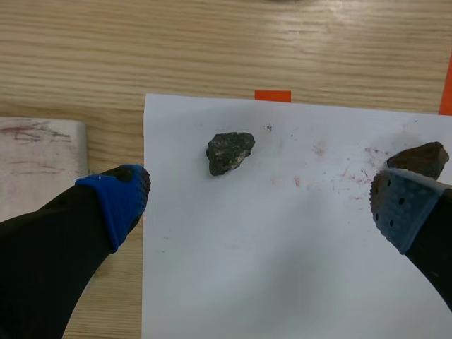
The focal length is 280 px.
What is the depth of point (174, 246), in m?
0.174
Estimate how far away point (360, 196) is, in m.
0.168
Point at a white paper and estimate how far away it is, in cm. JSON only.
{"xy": [269, 250], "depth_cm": 17.5}
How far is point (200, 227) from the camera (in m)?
0.172
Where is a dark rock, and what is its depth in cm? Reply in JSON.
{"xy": [228, 148], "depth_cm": 14.4}
